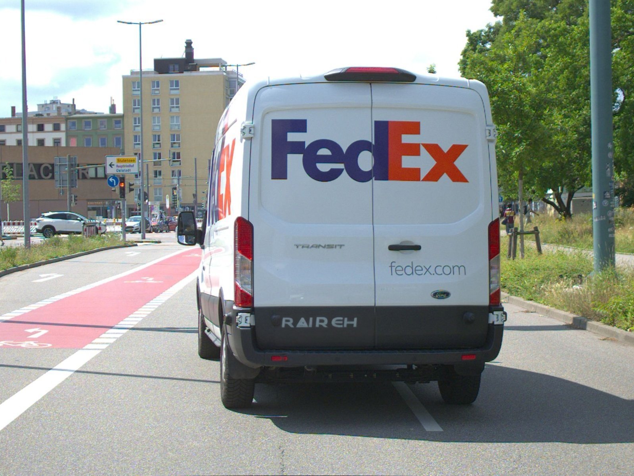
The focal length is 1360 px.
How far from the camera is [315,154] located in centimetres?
932

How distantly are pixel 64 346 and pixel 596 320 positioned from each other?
23.8ft

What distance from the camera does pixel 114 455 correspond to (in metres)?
8.51

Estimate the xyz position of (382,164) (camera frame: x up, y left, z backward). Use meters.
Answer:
(0.50, -0.45, -9.39)

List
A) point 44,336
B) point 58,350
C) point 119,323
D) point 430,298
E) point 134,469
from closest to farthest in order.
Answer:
point 134,469, point 430,298, point 58,350, point 44,336, point 119,323

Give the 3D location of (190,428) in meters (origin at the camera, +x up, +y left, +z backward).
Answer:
(-1.35, 0.90, -9.68)

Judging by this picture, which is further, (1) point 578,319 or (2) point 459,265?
(1) point 578,319

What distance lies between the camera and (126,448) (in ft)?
29.1

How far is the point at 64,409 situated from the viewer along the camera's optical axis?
10423 millimetres

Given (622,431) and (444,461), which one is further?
(622,431)

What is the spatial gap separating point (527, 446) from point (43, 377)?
5.29m

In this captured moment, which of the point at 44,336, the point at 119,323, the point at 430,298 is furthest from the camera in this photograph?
the point at 119,323

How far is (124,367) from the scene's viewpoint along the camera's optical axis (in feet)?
44.0

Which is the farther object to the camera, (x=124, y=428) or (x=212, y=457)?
(x=124, y=428)

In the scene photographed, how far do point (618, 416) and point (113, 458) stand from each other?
4.01 metres

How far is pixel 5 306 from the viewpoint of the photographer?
22156 millimetres

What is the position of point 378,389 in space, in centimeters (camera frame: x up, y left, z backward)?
(-115, -47, -1038)

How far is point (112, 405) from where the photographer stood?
10783 millimetres

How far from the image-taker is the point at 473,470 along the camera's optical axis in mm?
8153

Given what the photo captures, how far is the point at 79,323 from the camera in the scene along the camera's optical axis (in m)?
19.0

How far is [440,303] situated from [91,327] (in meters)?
9.45

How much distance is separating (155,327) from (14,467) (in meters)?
10.2

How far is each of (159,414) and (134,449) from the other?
5.08 feet
